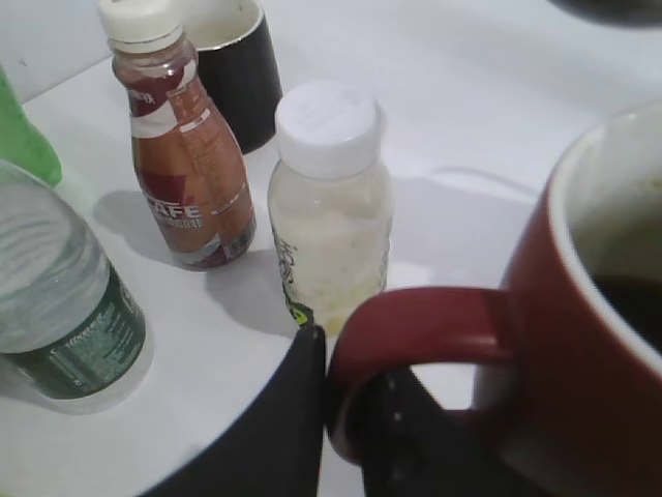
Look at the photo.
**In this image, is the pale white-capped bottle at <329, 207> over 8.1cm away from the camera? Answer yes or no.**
Yes.

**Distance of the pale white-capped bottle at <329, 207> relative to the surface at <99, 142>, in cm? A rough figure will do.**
27

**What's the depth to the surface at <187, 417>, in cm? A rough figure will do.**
25

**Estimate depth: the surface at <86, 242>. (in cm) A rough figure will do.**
20

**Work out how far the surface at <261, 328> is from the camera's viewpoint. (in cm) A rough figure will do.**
28

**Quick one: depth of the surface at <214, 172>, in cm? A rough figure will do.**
26

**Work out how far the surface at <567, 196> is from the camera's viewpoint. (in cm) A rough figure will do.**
9

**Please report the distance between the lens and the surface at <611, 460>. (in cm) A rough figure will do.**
8

